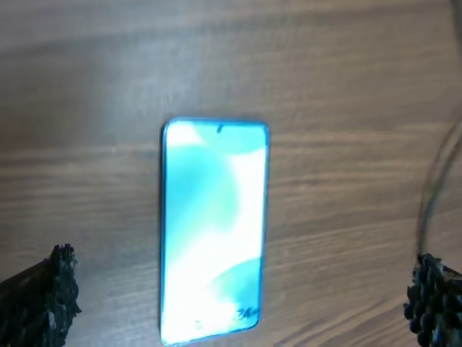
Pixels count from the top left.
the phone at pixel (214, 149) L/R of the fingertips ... left
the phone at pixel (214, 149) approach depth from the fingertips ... 15 cm
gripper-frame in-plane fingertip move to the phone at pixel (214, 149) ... left: 2 cm, down: 4 cm
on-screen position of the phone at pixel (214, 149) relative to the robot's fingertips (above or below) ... above
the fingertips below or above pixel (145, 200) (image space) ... below
